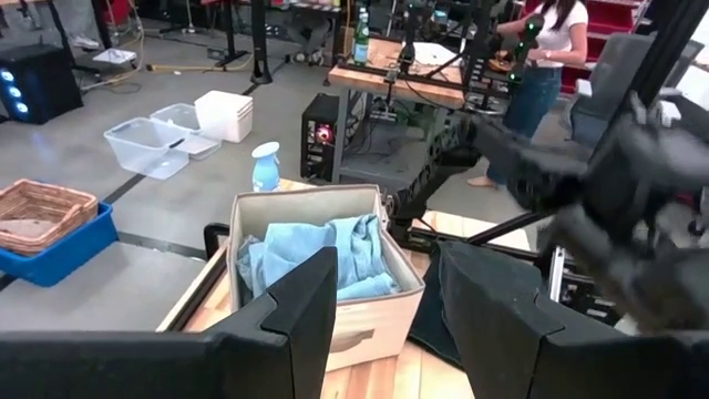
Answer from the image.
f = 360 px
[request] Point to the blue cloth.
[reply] <294, 242>
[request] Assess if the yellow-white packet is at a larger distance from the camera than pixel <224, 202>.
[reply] I don't see a yellow-white packet.
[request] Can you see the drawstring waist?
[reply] Nope
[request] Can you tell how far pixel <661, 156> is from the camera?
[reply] About 0.28 m
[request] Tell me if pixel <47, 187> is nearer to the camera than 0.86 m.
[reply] Nope
